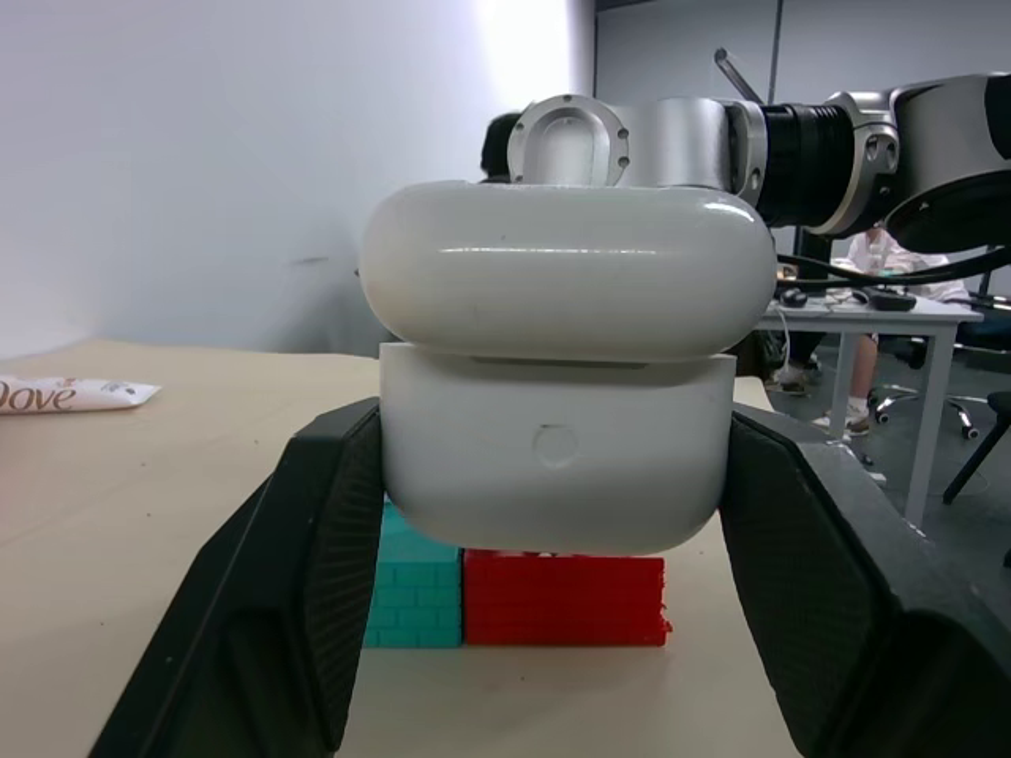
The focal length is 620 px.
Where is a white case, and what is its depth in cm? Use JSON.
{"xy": [561, 387], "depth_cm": 8.3}
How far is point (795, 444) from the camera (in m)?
0.07
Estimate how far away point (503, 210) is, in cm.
7.8
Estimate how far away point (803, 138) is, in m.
0.28
